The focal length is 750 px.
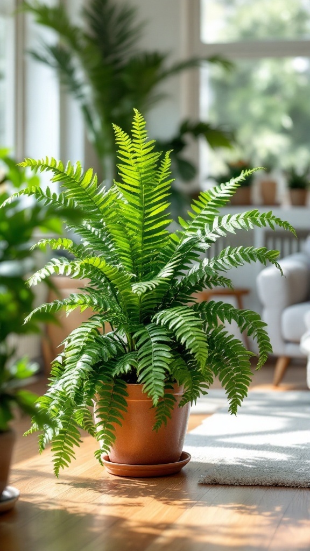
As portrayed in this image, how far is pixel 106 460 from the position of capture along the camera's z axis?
8.16 feet

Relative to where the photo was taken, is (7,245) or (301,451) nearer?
(7,245)

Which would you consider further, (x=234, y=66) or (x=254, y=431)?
(x=234, y=66)

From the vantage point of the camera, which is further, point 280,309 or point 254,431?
point 280,309

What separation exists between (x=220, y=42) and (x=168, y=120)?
73cm

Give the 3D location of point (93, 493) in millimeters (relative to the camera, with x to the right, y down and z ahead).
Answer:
(-186, 659, 2260)

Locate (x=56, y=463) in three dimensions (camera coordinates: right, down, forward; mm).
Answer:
(-300, 574, 2281)

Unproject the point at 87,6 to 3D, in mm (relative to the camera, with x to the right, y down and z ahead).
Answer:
(-479, -1912, 5309)

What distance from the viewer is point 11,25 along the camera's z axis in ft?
15.6

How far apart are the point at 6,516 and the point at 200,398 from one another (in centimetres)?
188

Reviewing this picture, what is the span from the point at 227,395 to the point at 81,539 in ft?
6.86

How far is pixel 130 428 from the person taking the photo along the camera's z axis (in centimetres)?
239

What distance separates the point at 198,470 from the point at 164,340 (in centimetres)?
49

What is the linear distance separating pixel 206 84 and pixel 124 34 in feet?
2.52

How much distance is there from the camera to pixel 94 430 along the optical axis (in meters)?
2.38

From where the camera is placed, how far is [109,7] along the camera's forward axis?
5438 millimetres

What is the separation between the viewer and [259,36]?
18.2ft

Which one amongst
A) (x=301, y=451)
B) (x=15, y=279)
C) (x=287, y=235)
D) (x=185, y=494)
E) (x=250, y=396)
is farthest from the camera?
(x=287, y=235)

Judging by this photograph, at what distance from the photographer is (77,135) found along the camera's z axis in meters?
5.20

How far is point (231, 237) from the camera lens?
5.34 m

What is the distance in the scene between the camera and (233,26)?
5559 millimetres

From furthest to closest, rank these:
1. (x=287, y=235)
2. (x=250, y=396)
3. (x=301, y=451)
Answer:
1. (x=287, y=235)
2. (x=250, y=396)
3. (x=301, y=451)

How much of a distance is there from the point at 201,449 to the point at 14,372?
1.10 meters
